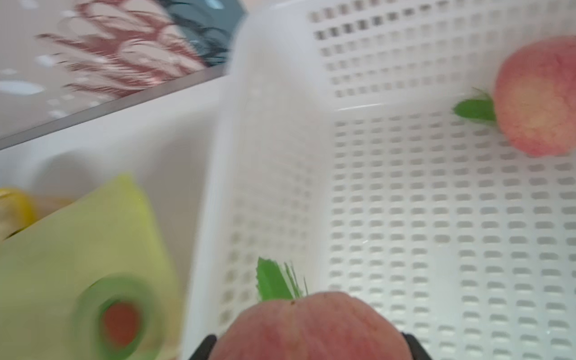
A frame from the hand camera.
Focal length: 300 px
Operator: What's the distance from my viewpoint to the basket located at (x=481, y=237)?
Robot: Approximately 205 millimetres
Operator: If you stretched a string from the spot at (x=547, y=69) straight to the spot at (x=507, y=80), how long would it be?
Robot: Approximately 20 millimetres
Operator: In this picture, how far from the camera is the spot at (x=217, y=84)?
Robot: Approximately 364 millimetres
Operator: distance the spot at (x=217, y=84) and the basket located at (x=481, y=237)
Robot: Approximately 306 millimetres
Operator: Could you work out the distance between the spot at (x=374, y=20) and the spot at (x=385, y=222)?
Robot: Approximately 139 millimetres
